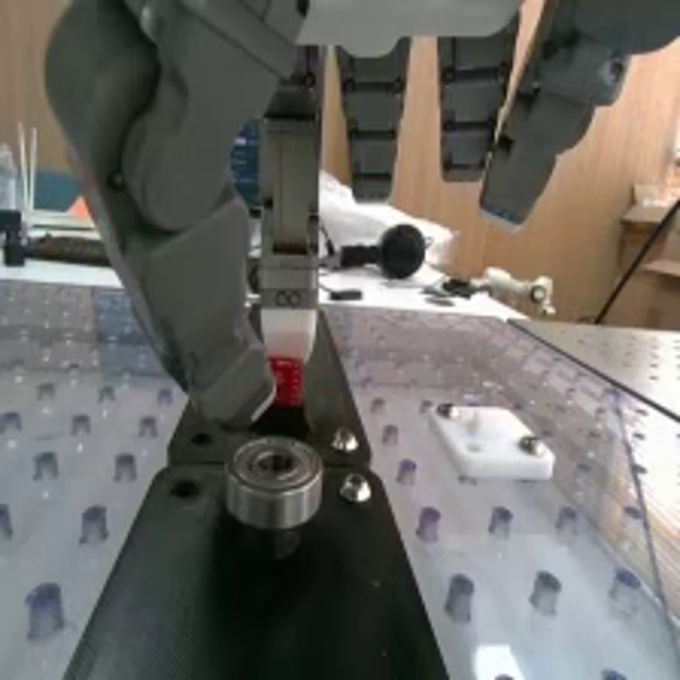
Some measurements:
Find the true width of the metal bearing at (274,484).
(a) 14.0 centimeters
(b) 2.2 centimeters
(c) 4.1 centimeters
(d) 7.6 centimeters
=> b
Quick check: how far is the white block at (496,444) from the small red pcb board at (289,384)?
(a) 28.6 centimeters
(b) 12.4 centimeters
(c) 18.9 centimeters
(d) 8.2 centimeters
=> d
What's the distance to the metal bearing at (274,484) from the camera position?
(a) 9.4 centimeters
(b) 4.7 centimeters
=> a
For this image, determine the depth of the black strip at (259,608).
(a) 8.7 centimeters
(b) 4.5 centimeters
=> a
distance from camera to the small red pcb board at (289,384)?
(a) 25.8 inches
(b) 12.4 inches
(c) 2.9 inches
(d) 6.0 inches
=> d
